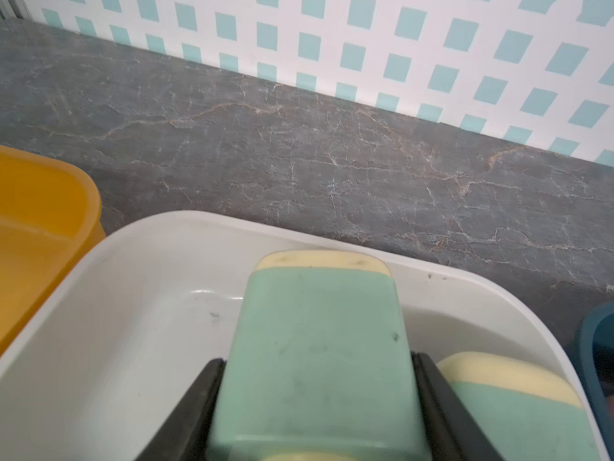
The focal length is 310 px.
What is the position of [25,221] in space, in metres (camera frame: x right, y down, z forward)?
(-0.205, -0.007, 0.228)

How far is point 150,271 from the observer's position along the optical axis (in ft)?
0.614

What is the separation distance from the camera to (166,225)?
17.3 centimetres

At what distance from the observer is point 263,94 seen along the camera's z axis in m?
0.382

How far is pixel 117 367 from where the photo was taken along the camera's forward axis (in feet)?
0.601

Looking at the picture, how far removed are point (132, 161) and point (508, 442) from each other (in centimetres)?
32.5

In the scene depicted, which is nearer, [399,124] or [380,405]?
[380,405]

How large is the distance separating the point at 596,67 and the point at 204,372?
0.475 metres

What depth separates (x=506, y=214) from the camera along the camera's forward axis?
11.68 inches

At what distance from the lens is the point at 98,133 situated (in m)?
0.310

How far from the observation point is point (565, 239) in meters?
0.283

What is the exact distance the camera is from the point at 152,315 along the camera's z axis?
0.663ft

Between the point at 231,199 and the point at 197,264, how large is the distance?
91 millimetres

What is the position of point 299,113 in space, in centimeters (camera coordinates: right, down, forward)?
(-0.9, -13.4, 36.5)

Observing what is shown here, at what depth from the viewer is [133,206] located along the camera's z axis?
10.24 inches

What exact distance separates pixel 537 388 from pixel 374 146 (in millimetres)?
264

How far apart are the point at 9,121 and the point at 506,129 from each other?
1.891ft

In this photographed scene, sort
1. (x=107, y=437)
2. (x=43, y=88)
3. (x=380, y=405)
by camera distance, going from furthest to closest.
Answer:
(x=43, y=88) > (x=107, y=437) > (x=380, y=405)

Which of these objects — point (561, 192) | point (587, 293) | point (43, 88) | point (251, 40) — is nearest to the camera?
point (587, 293)

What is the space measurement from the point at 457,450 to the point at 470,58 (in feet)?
1.337

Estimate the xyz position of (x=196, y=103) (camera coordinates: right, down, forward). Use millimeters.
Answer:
(-130, -142, 357)

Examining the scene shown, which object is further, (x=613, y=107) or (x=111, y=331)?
(x=613, y=107)

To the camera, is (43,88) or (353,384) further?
(43,88)
